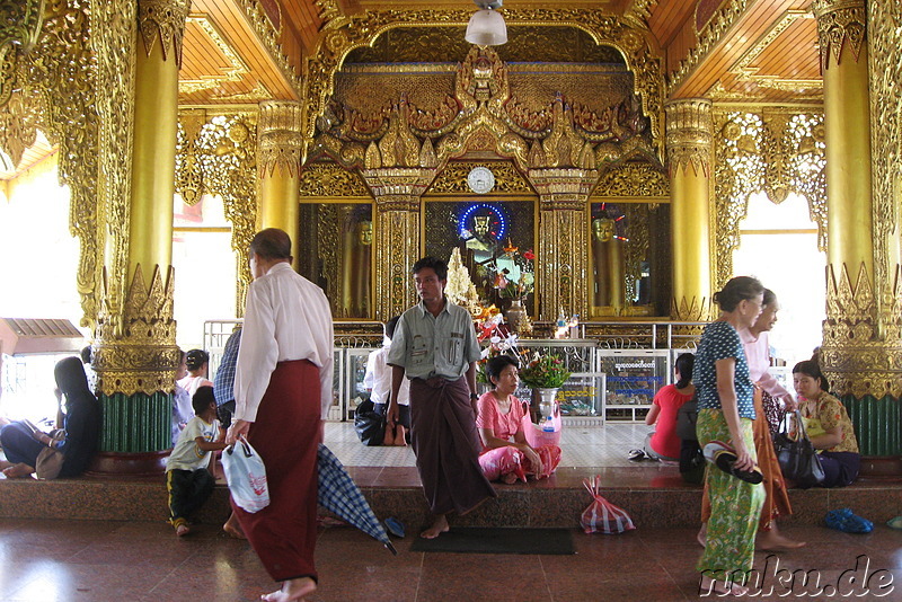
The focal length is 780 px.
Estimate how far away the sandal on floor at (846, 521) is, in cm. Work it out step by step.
Edge pixels: (825, 515), (874, 528)
Actual span ≈ 27.6 cm
Span in the image = √((874 − 825)² + (528 − 515)²) = 51 px
Distance from the camera = focal length × actual span ÷ span in the image = 780 × 27.6 ÷ 51 = 422.1 cm
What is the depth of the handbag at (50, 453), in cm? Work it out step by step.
Edge pixels: (58, 432), (52, 480)
Actual span ≈ 28.5 cm
Span in the image = √((58 − 52)² + (480 − 432)²) = 48 px
Distance from the camera = focal length × actual span ÷ span in the image = 780 × 28.5 ÷ 48 = 463.1 cm
